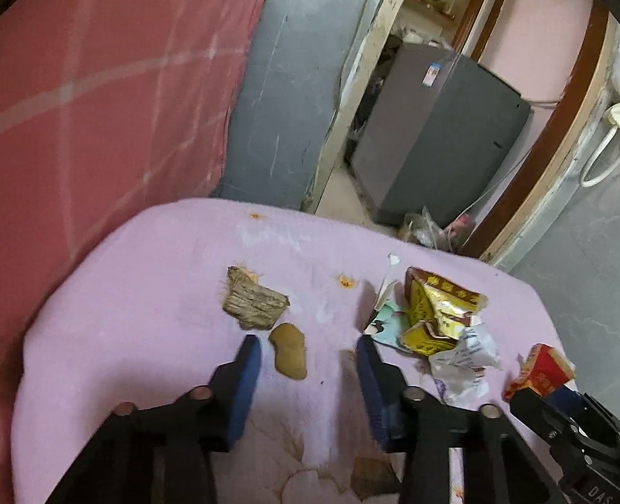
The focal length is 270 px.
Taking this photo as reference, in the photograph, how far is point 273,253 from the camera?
159mm

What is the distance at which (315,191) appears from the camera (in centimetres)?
65.4

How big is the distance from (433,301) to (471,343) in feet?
0.13

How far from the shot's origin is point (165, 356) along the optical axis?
94 millimetres

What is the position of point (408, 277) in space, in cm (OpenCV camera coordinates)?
(6.5, 1.6, 16.8)

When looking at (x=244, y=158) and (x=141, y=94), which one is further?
(x=244, y=158)

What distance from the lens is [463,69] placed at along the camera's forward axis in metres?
0.68

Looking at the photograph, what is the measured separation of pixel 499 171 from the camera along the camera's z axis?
0.98 metres

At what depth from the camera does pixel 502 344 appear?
0.524 ft

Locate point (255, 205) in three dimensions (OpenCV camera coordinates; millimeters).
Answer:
(-42, -36, 203)

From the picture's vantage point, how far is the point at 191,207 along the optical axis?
17.9 cm

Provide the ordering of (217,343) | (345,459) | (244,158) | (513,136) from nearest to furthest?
(345,459)
(217,343)
(244,158)
(513,136)

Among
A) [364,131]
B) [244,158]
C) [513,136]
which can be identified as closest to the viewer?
[244,158]

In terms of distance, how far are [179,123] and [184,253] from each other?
6.66 inches

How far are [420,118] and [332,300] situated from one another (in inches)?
39.65

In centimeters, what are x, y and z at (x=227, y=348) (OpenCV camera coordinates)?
(-3.6, 4.1, 10.7)

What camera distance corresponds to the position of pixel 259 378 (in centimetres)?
10.1

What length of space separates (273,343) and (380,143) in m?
1.24

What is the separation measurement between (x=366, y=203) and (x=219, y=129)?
37.85 inches

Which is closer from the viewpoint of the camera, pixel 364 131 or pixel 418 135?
pixel 418 135

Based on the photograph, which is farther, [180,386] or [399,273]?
[399,273]

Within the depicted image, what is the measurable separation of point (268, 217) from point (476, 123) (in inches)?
42.75

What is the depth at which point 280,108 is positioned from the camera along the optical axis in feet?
1.64
